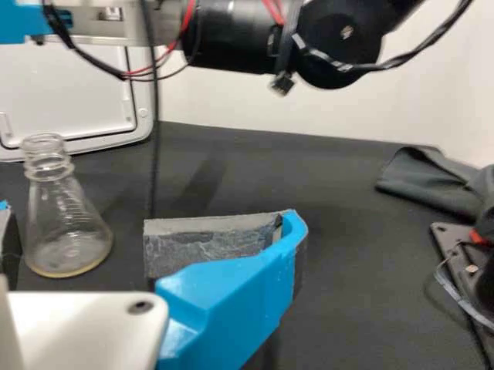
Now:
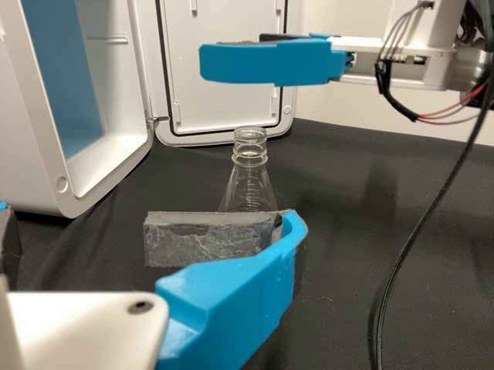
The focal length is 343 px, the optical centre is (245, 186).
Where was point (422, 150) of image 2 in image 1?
[277, 146]
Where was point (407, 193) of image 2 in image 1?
[256, 188]
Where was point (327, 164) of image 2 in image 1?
[184, 167]
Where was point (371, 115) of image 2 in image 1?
[234, 114]
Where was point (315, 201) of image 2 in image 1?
[162, 208]
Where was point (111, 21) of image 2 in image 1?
out of view
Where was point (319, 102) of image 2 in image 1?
[182, 104]
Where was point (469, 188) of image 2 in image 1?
[311, 178]
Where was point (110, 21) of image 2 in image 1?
out of view
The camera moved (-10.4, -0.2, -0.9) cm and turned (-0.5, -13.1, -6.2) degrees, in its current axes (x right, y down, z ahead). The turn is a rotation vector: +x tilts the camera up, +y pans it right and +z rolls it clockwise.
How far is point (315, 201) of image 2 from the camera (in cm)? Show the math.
Same point in image 1: (162, 208)
Lens distortion: small
With the camera's turn undone = (162, 208) rotated by (0.5, 13.1, 6.2) degrees = (240, 200)
Disparity in x = 240 - 315 = -75 px
Pixels from centre = 240 - 245 = -5 px
Depth = (focal length * move right - pixels from centre * move ahead) / disparity = (343 * (-10.4) - (-5) * (-0.9)) / (-75) = (-3567.2 - 4.5) / (-75) = -3571.7 / (-75) = 47.6 cm
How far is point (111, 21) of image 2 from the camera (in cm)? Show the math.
Same point in image 1: out of view, so can't triangulate
Depth by eye: about 52.7 cm
